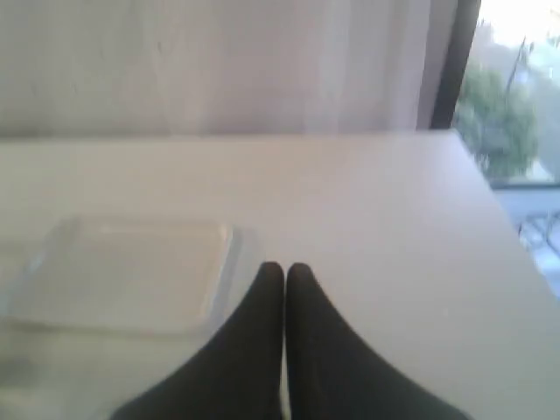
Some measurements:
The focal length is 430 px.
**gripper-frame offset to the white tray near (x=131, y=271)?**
left 6.9 inches, then down 7.8 inches, then forward 13.9 inches

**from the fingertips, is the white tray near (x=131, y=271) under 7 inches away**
no

